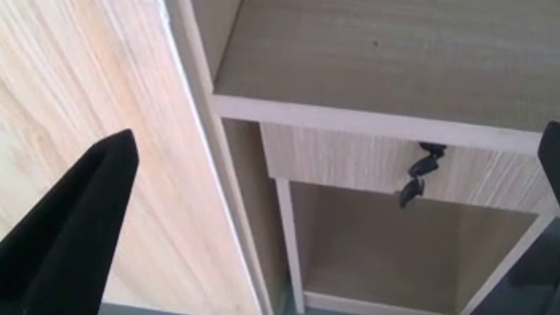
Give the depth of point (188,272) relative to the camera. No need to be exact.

29 inches

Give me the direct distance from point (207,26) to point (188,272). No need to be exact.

18 inches

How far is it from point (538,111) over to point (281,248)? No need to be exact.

21 inches

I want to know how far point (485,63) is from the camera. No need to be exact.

16 inches

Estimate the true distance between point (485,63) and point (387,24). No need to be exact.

3 inches

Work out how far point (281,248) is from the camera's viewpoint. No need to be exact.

33 inches

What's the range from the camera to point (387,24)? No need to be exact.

17 inches

